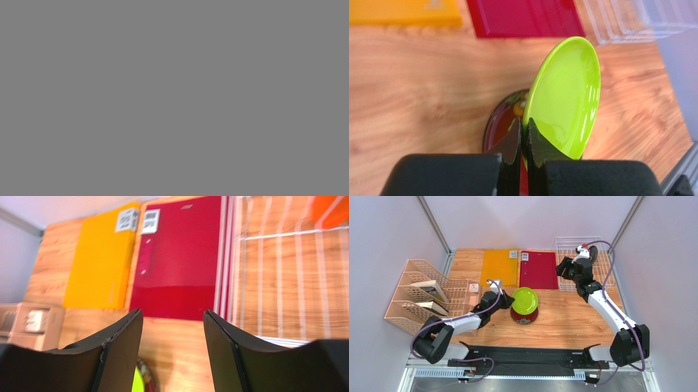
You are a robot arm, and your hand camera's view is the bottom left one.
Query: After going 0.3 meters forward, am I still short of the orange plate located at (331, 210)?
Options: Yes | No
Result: No
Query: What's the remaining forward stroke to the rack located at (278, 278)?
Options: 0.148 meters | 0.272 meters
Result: 0.148 meters
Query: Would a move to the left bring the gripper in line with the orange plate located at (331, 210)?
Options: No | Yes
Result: No
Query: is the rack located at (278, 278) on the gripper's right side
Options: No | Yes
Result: Yes
